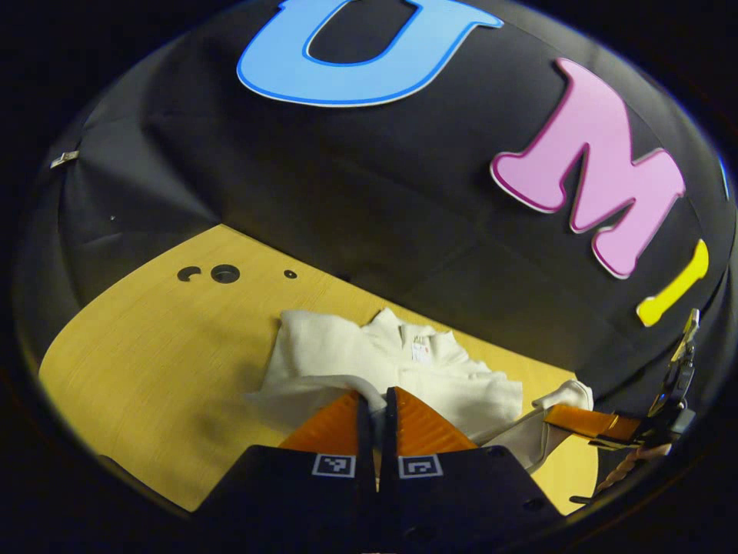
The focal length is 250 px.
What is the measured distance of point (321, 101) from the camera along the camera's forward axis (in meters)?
0.233

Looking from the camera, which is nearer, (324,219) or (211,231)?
(324,219)

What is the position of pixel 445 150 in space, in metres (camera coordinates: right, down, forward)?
(0.091, -0.175, 0.252)

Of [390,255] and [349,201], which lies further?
[390,255]

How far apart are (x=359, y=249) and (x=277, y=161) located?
0.692 feet

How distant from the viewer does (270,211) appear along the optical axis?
400 millimetres

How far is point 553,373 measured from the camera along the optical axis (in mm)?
470

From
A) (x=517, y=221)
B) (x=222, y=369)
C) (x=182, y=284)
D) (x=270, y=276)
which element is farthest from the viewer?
(x=270, y=276)

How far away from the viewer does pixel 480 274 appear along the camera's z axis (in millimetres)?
358

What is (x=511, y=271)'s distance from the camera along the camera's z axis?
335 mm

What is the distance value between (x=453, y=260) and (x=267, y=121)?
0.373m

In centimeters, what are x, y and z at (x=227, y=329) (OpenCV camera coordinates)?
(-20.3, 8.3, 30.1)

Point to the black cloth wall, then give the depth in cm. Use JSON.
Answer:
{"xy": [320, 191], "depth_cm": 34.2}

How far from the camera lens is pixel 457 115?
0.710 feet

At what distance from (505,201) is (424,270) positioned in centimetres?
17.8

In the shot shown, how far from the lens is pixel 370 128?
0.255 m

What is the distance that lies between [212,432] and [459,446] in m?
0.259

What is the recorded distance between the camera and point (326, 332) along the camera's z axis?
26.6 cm

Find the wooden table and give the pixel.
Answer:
(151,362)
